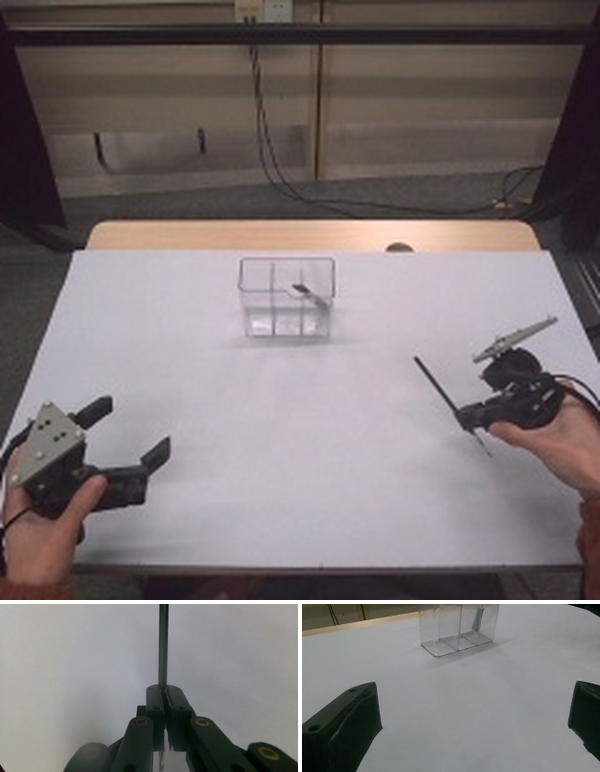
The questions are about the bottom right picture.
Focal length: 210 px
The distance of the surface at 496,700 from the surface at 477,605 is about six inches.
The surface at 353,683 has a depth from the camera of eleven inches.
The estimated depth of the surface at 400,641 from the camera is fifteen inches.
Of the surface at 391,636 and the surface at 477,605, the lower depth value goes to the surface at 477,605.
The range from the camera to the surface at 496,700 is ten inches.
The estimated distance from the surface at 353,683 to the surface at 391,636 is six inches.
Along the camera's viewing axis, the surface at 417,634 is sixteen inches out.
